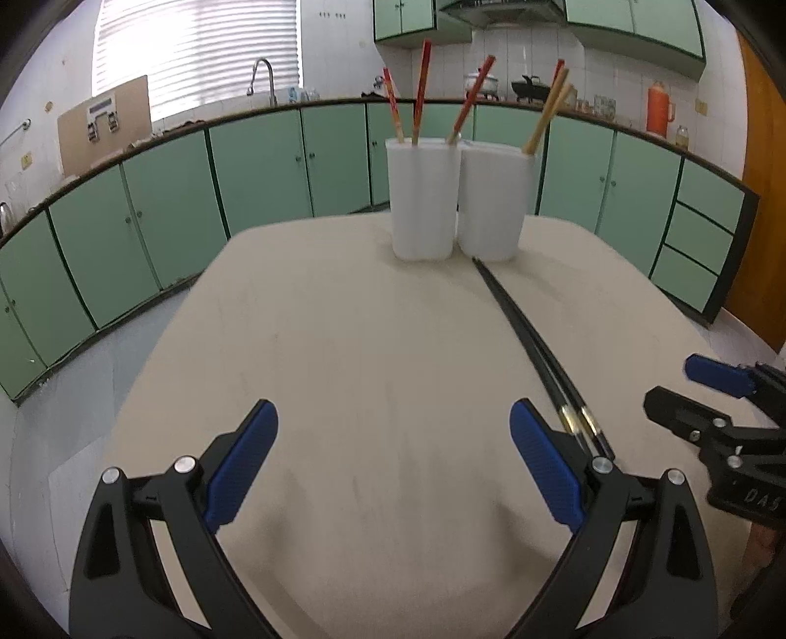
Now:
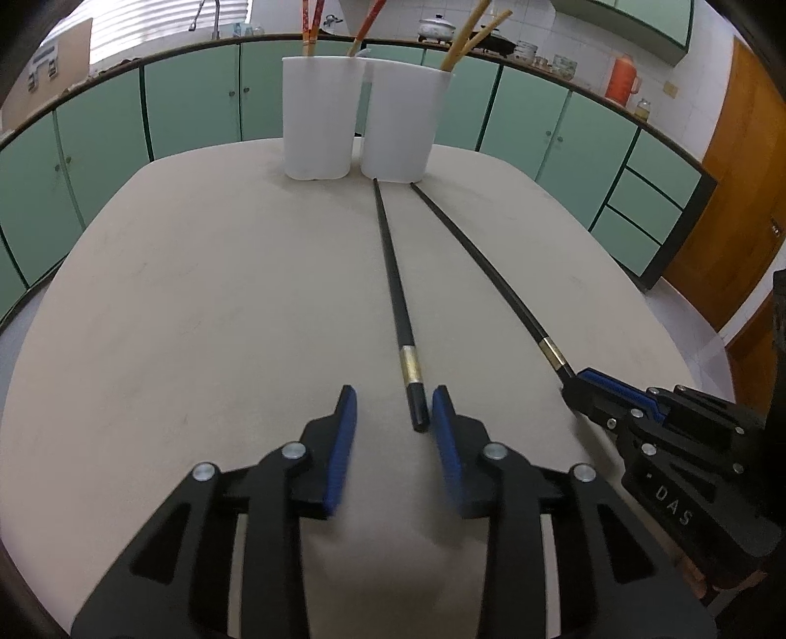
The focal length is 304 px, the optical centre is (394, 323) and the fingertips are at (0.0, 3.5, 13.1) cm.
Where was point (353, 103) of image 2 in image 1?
[455, 190]
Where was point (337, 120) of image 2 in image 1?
[441, 205]
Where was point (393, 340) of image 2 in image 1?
[547, 404]
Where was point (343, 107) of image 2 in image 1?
[445, 194]
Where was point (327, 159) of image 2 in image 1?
[434, 241]
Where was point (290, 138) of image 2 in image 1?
[399, 221]
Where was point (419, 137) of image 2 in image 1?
[513, 219]
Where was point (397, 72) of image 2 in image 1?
[489, 159]
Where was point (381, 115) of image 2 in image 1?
[478, 199]
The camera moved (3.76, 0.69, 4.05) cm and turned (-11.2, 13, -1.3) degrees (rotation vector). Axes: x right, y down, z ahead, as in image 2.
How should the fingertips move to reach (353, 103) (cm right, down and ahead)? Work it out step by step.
Match in image 1: (455, 190)
Lens distortion: too large to triangulate
Estimated depth ≈ 20.5 cm
Right of the camera ≈ -3.4 cm
Down from the camera ≈ -18.5 cm
Offset = (right, down, depth) - fingertips = (-3.4, -18.5, 20.5) - (0.0, 3.5, 13.1) = (-3.4, -22.0, 7.4) cm
Between the fingers? no
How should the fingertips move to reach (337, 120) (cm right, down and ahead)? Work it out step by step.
Match in image 1: (441, 205)
Lens distortion: too large to triangulate
Estimated depth ≈ 21.2 cm
Right of the camera ≈ -4.9 cm
Down from the camera ≈ -17.2 cm
Offset = (right, down, depth) - fingertips = (-4.9, -17.2, 21.2) - (0.0, 3.5, 13.1) = (-4.9, -20.7, 8.1) cm
Between the fingers? no
